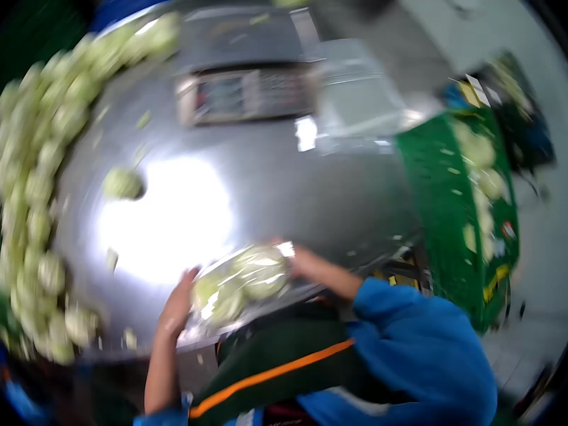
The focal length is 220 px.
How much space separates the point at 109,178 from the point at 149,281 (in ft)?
0.925

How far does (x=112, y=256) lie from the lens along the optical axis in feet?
1.367

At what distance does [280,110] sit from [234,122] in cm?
11.4

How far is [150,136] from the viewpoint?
459 mm

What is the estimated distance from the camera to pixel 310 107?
50.1 centimetres

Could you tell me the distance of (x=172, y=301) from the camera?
316mm

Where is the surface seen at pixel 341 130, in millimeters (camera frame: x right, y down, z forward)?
(160, -227, 560)

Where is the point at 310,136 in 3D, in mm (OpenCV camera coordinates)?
(66, -194, 530)

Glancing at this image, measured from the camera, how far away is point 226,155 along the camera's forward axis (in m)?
0.505

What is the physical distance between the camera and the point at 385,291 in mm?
344

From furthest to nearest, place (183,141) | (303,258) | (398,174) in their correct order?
1. (398,174)
2. (183,141)
3. (303,258)

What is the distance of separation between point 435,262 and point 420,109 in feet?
2.060

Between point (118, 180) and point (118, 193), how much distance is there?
32 millimetres

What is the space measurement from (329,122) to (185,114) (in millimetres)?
372

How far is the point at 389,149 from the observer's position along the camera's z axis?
57.4 cm

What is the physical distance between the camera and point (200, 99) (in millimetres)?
426

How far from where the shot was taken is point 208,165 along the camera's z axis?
0.506 metres

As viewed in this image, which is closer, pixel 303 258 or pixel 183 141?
pixel 303 258

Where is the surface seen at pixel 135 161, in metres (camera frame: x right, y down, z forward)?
(-0.371, -0.127, 0.446)

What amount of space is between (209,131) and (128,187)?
0.767 feet

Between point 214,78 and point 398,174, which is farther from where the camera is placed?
point 398,174

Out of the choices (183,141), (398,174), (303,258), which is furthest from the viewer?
(398,174)
